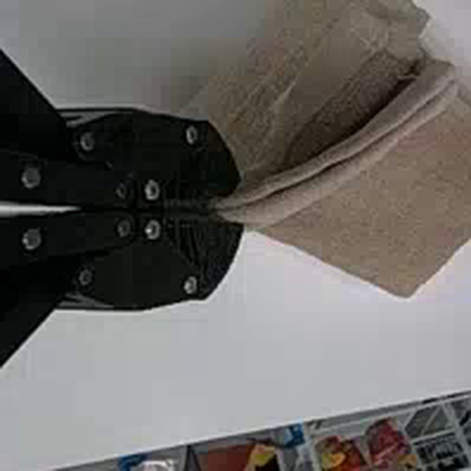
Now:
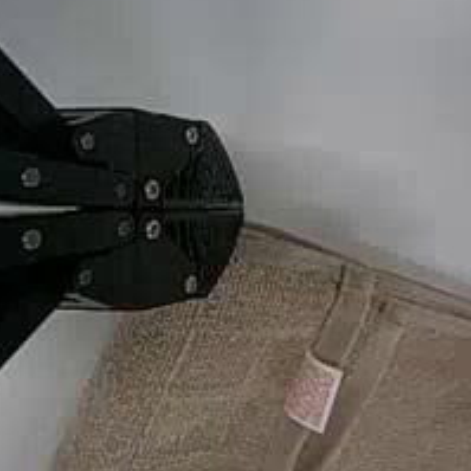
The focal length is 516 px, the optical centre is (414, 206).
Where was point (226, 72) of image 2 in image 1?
out of view
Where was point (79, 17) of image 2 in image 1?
out of view
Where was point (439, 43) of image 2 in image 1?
out of view
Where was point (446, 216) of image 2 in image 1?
[465, 9]
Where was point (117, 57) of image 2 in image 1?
out of view
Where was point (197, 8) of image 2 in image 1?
out of view
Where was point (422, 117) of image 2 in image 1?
out of view
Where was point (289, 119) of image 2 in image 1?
out of view
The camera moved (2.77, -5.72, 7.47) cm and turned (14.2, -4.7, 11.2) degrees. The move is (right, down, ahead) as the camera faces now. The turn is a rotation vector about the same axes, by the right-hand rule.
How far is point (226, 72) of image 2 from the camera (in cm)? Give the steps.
Match in image 1: out of view, so can't triangulate
Depth by eye: about 21.1 cm
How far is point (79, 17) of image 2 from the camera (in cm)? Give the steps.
Match in image 1: out of view, so can't triangulate
Depth by eye: about 18.2 cm
